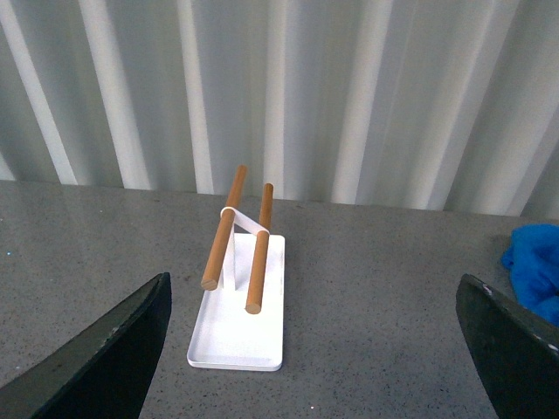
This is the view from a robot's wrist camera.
Lining the jaws up with the white tray @ x=231, y=340 requires a translation of 6.5 centimetres left and 26.7 centimetres down.
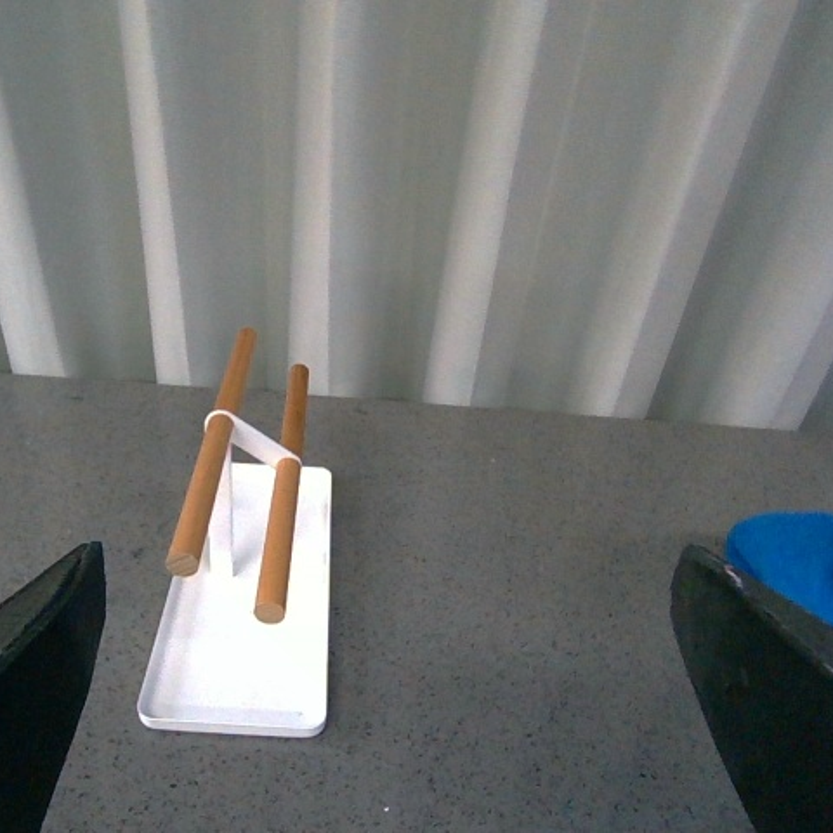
Lining the jaws up with the white tray @ x=228, y=675 requires a translation of 6.3 centimetres left and 26.7 centimetres down.
